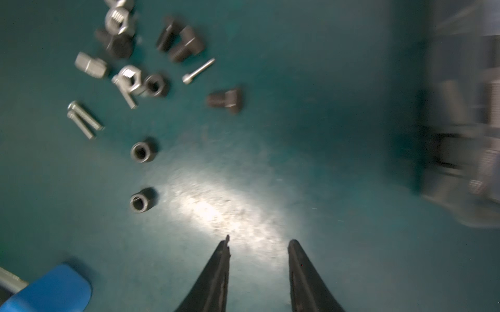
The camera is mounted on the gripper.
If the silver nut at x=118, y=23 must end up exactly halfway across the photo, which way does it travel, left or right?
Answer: right
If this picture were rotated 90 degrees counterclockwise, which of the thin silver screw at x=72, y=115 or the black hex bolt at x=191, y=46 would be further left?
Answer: the black hex bolt
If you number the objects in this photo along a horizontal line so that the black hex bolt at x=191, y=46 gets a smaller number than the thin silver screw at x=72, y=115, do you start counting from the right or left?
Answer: right
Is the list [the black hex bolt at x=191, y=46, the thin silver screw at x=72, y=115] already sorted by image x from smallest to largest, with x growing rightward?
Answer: no
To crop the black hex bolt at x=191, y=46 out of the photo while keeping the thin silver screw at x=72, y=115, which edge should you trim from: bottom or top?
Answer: top
